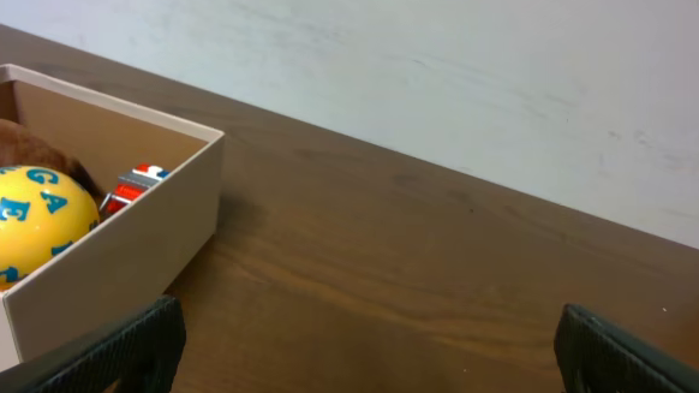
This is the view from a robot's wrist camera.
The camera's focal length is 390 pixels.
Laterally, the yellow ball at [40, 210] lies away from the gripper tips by 16.3 cm left.
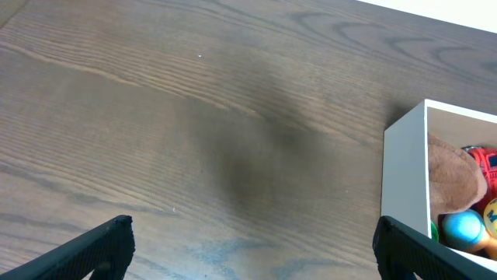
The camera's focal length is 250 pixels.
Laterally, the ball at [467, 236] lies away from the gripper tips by 27.7 cm right.
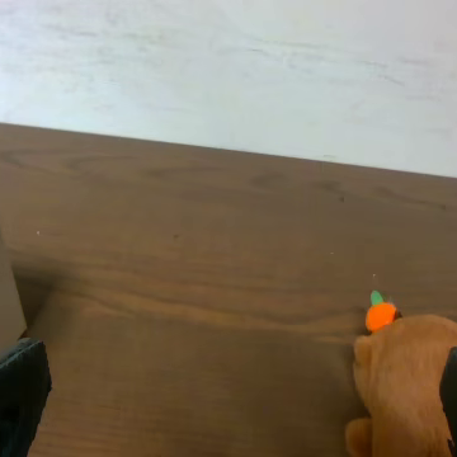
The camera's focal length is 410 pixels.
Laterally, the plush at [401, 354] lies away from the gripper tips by 8.8 cm right.
